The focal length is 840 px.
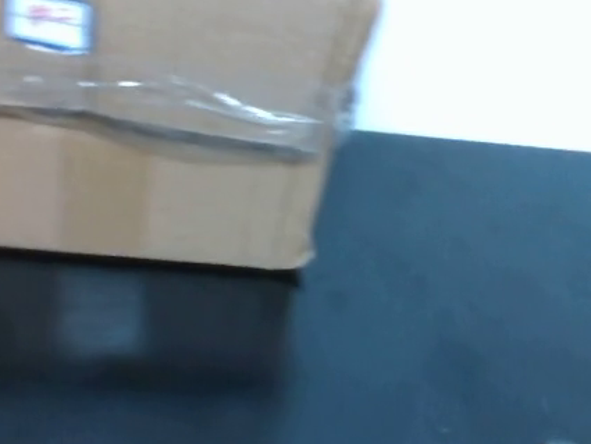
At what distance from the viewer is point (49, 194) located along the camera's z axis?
47.7 centimetres

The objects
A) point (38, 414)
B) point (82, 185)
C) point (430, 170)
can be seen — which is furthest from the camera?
point (430, 170)

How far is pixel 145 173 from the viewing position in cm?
46.8

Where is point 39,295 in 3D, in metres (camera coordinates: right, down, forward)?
(-0.146, 0.042, 0.477)

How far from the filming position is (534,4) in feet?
2.16

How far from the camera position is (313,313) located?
19.61 inches

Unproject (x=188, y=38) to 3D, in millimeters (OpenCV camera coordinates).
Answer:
(-52, -89, 415)

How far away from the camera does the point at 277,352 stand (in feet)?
1.53

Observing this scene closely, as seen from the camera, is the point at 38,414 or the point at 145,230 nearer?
the point at 38,414

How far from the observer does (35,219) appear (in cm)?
48.9

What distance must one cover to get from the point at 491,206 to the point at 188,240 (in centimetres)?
24.1

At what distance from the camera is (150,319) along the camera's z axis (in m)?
0.47

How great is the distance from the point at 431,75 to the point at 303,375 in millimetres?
323

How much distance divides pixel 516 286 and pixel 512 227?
6.6 centimetres

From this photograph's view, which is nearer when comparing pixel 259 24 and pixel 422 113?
pixel 259 24

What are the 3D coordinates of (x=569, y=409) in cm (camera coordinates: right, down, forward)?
(15.1, 10.4, 47.0)

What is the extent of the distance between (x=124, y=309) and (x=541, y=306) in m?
0.26

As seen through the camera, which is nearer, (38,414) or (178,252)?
(38,414)

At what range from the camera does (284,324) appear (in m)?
0.49

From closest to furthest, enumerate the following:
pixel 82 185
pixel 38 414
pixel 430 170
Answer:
1. pixel 38 414
2. pixel 82 185
3. pixel 430 170

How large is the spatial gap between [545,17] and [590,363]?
0.29m

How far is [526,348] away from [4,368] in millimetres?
297

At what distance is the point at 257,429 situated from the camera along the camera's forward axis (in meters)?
0.42
